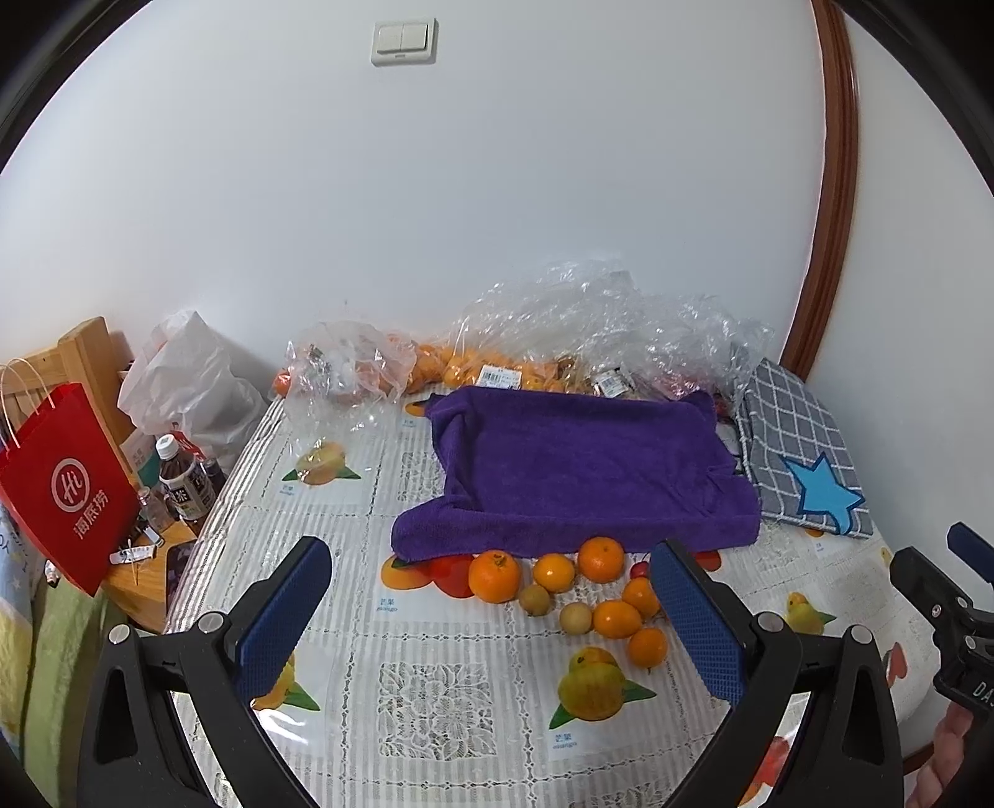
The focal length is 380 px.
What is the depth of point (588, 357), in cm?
53.9
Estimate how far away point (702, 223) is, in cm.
50.1
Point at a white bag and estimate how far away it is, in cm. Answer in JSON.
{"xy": [181, 383], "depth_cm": 41.2}
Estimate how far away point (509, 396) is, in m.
0.48
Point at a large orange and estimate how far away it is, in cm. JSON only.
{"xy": [495, 573], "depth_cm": 27.6}
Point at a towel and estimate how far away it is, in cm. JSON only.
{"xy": [543, 472], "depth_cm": 41.0}
